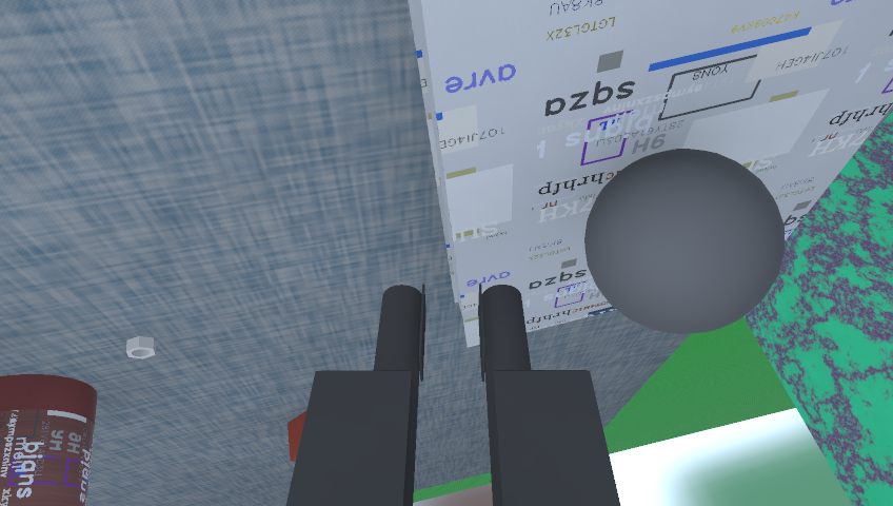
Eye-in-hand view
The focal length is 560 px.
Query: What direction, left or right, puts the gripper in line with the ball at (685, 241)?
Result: Hmm, right.
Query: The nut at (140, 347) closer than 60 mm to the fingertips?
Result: no
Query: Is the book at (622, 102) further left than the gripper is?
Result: no
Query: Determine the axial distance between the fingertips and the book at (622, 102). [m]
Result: Around 0.021 m to go.
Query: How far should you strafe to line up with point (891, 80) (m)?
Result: Something like 0.125 m right.
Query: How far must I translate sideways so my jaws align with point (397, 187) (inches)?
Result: 0.7 in left, approximately.
